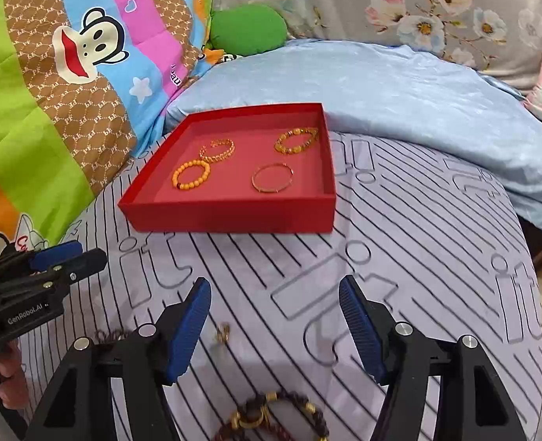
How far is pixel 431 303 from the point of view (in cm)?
17.1

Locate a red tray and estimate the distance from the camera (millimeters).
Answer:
[230,214], 232 millimeters

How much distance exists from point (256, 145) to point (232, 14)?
0.847m

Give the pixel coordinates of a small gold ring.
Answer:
[223, 332]

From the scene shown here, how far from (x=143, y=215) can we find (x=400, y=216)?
288 millimetres

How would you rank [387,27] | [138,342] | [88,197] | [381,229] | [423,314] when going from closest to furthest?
[138,342]
[423,314]
[381,229]
[88,197]
[387,27]

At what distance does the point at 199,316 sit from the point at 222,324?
0.104 metres

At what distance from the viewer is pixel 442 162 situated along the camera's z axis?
11.92 inches

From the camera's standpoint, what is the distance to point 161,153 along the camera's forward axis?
1.075 ft

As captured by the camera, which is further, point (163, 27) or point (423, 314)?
point (163, 27)

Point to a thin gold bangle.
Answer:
(272,178)

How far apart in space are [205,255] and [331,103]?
333mm

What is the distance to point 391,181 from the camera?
0.282m

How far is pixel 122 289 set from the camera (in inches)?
8.70

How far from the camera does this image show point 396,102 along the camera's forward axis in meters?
0.388

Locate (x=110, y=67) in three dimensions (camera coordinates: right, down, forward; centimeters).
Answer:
(-33.4, -31.8, 34.7)

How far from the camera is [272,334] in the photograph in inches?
7.10

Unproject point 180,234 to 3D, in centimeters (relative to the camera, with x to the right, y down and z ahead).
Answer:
(-10.4, 1.5, 26.5)

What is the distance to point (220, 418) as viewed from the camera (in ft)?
0.444

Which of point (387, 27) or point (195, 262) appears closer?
point (195, 262)
